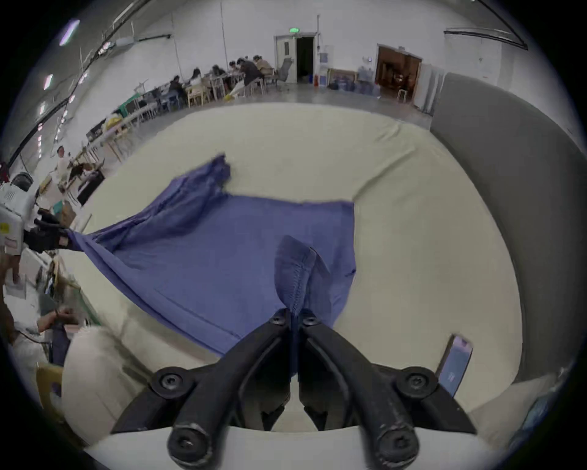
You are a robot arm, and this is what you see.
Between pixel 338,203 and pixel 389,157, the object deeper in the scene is pixel 389,157.
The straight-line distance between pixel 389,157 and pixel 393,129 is 40.3 cm.
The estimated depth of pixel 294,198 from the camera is 39.5 cm.
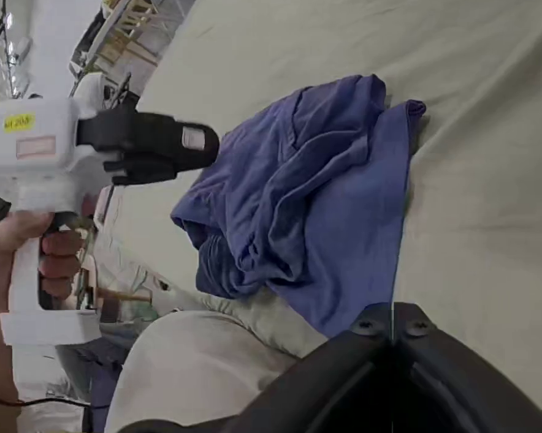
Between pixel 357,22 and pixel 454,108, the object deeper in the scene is pixel 357,22.
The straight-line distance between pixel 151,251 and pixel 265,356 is 36.7 cm.
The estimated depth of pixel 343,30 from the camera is 38.4 cm.
